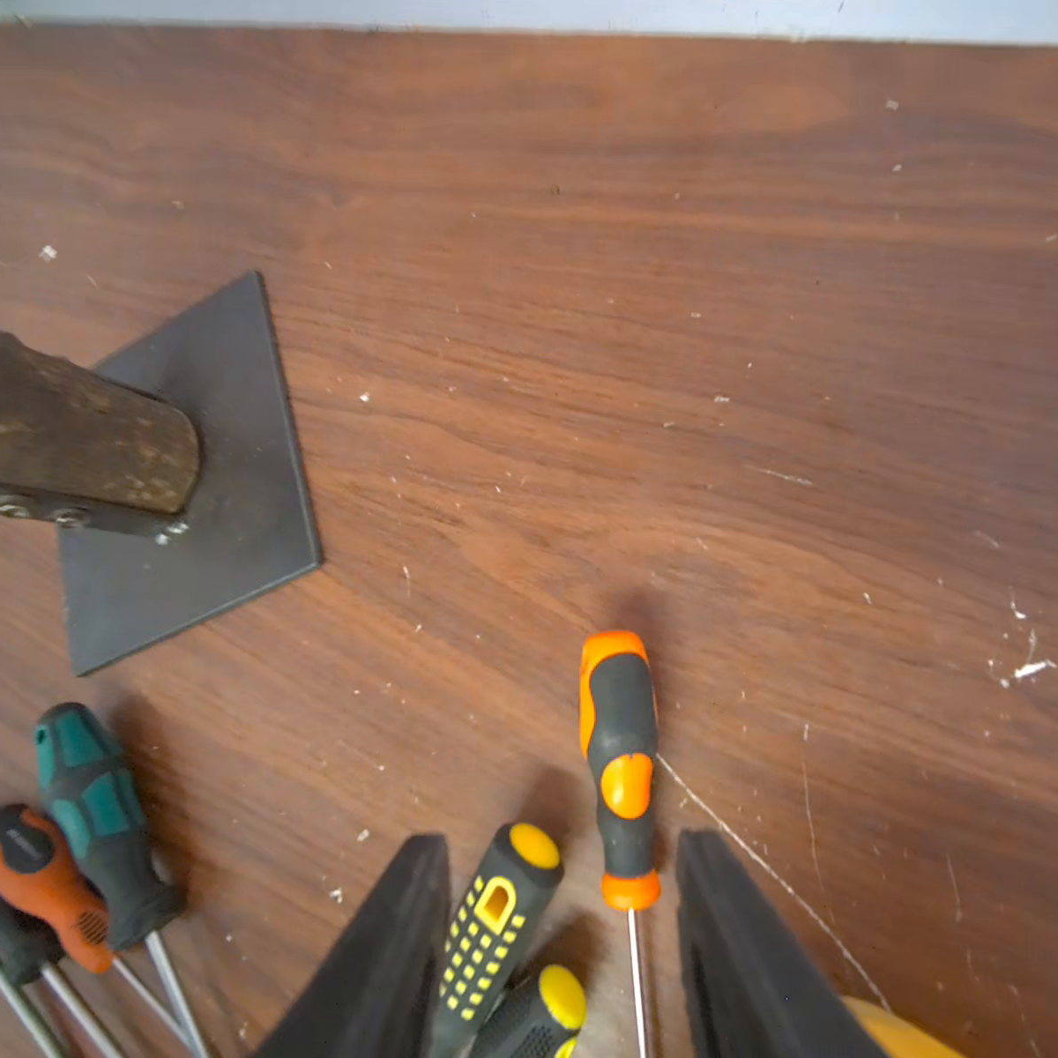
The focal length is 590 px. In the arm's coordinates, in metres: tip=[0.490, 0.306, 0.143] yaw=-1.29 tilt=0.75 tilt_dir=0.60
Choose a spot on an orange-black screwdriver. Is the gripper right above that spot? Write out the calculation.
Orange-black screwdriver: at (621, 761)
Where the gripper would land: (640, 782)
Offset right in the picture: about -0.006 m
Offset up in the picture: about 0.006 m
Picture right, in the arm's axes = (cos(yaw), sin(yaw)) = (cos(-1.29), sin(-1.29)) = (0.277, -0.961)
Picture up, in the arm's axes = (-sin(yaw), cos(yaw)) = (0.961, 0.277)
Move = offset right * picture right + offset up * picture up = -0.006 * (0.277, -0.961) + 0.006 * (0.961, 0.277) = (0.004, 0.007) m
Goal = tip + move = (0.490, 0.306) + (0.004, 0.007) = (0.494, 0.313) m
Length of the move = sqrt(0.004^2 + 0.007^2) = 0.008 m
Lined up (within 0.02 m)? 0.008 < 0.02, so yes
